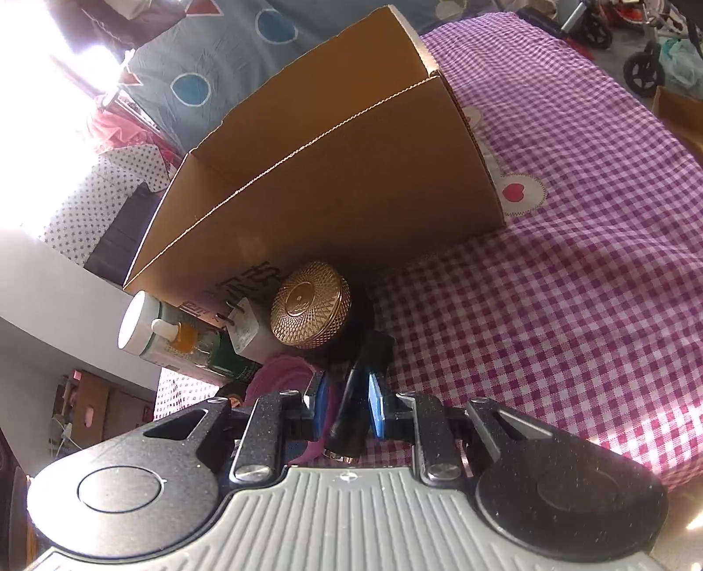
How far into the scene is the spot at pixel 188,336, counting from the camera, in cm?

About 21.1 centimeters.

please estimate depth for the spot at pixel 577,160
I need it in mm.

Its depth is about 169 millimeters.

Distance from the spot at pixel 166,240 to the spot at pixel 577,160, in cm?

~37.6 centimeters

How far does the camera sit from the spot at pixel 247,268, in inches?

Close to 8.9 inches.

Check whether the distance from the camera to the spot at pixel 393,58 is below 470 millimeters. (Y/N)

Y

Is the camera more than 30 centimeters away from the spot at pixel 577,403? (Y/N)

N

